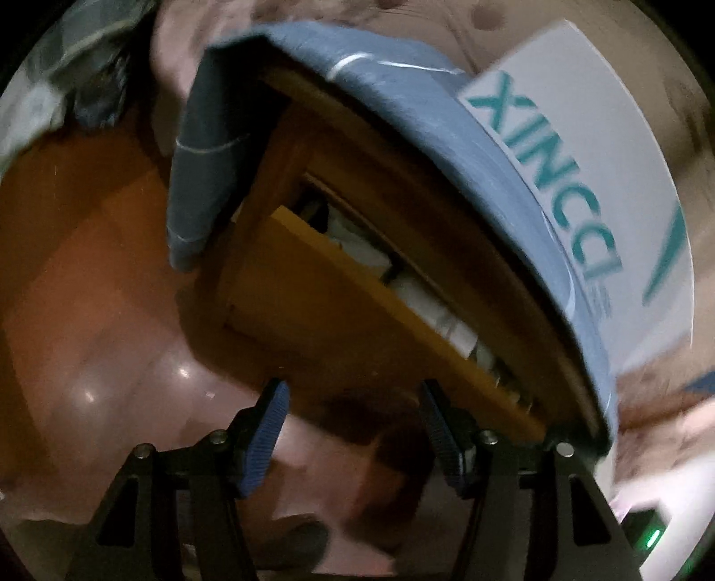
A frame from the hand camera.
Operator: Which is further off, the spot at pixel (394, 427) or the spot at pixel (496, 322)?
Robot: spot at pixel (394, 427)
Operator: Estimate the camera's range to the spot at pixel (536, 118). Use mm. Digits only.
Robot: 108
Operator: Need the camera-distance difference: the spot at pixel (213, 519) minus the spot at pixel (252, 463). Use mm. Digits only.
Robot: -26
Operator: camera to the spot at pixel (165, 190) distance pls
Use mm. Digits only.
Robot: 458
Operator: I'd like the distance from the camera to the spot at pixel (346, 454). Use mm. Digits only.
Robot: 518
